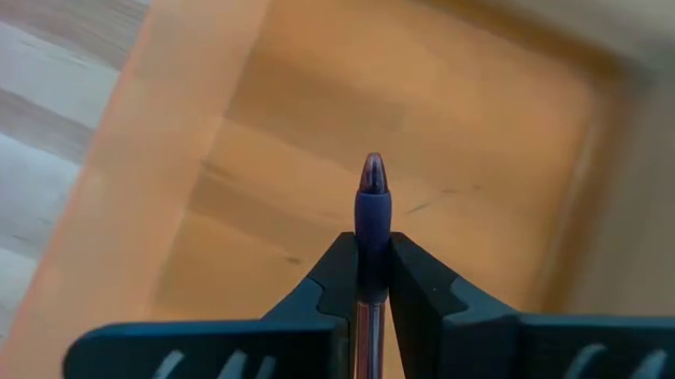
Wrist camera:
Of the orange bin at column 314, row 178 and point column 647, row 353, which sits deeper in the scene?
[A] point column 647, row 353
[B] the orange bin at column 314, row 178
[B] the orange bin at column 314, row 178
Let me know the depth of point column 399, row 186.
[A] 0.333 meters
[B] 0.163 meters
[B] 0.163 meters
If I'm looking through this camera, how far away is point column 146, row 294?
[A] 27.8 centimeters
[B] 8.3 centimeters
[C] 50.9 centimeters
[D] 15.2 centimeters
[D] 15.2 centimeters
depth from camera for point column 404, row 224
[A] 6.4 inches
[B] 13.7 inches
[A] 6.4 inches
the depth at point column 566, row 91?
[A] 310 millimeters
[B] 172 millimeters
[B] 172 millimeters
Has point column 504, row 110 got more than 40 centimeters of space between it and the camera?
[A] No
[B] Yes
[A] No
